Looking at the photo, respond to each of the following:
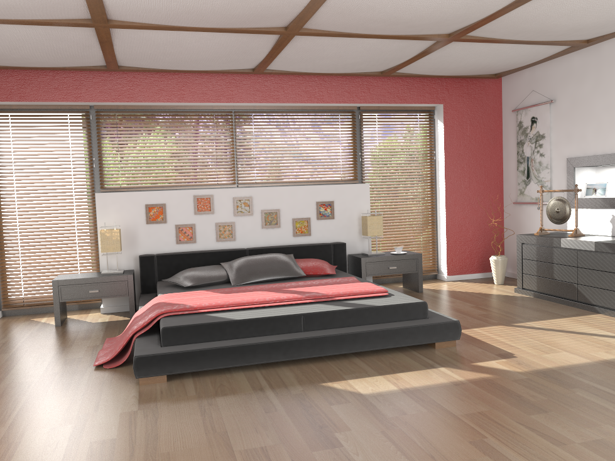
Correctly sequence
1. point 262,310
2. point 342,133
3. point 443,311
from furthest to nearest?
point 342,133
point 443,311
point 262,310

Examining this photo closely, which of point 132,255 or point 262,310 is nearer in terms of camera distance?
point 262,310

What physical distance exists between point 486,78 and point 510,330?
11.8 feet

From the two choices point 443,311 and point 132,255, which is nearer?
point 443,311

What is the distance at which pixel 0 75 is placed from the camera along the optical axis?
208 inches

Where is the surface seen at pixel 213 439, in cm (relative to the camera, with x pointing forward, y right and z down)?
(254, -43, 96)

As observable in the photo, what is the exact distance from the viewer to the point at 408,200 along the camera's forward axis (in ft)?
22.0

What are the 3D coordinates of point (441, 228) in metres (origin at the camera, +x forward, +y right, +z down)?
(6.77, 1.62, -0.03)

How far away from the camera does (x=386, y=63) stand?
5.46 m

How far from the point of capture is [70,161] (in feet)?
18.5

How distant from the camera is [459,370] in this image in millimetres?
3386

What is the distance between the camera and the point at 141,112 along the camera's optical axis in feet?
19.1

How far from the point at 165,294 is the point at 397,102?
3505mm

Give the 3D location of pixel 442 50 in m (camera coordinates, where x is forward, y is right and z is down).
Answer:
(5.12, 1.24, -1.65)

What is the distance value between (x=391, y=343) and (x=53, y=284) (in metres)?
3.13

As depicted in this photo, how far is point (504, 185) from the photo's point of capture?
22.4 feet

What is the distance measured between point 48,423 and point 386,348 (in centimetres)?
217

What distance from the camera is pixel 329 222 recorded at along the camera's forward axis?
6.15 meters

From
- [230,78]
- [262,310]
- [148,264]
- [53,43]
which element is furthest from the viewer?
[230,78]

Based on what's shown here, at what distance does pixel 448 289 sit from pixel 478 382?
3.02 m

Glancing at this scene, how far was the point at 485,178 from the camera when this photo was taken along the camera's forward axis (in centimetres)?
678

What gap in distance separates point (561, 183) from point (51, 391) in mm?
5140

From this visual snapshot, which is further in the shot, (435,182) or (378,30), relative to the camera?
(435,182)
